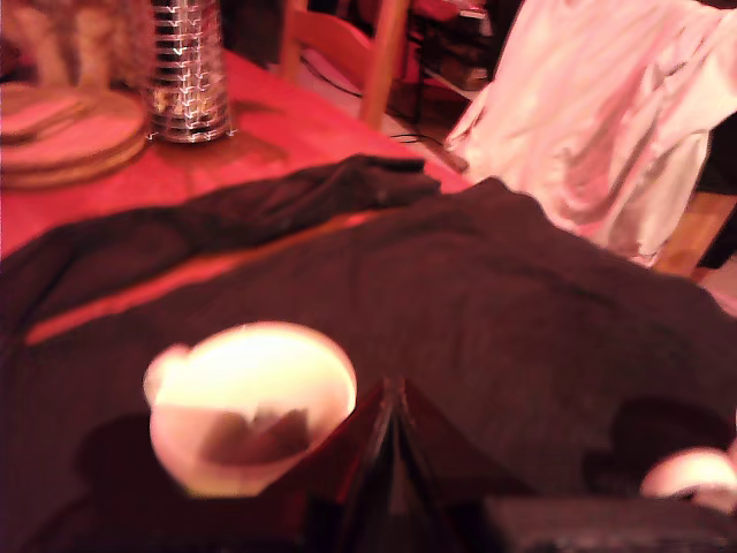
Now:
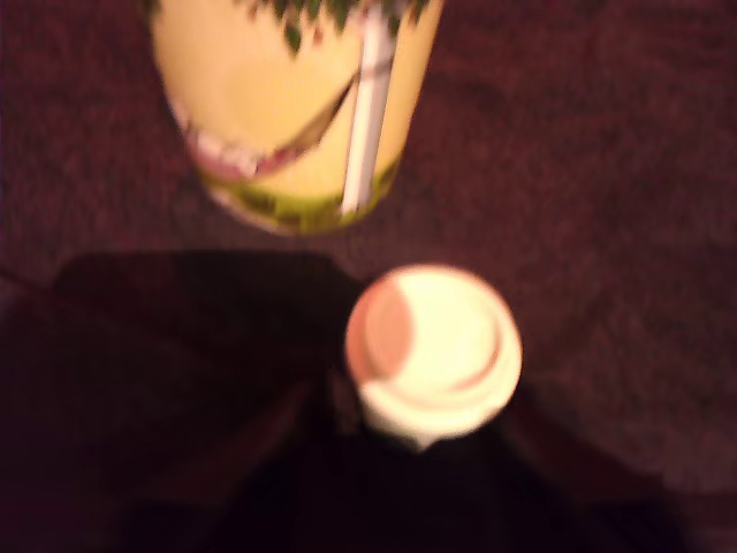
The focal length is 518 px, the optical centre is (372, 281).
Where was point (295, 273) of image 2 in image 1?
out of view
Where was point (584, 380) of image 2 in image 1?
out of view
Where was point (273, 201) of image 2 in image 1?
out of view
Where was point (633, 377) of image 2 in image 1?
out of view
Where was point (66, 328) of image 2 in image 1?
out of view
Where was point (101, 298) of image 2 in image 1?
out of view
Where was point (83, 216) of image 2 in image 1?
out of view
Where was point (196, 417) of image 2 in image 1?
out of view
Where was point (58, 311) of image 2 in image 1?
out of view
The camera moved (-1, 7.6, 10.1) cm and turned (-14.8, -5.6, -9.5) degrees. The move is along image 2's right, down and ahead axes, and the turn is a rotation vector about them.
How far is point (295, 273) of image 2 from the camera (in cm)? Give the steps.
Match in image 1: out of view, so can't triangulate
Depth: about 15.7 cm
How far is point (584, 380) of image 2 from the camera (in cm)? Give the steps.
Match in image 1: out of view, so can't triangulate
Depth: about 14.6 cm
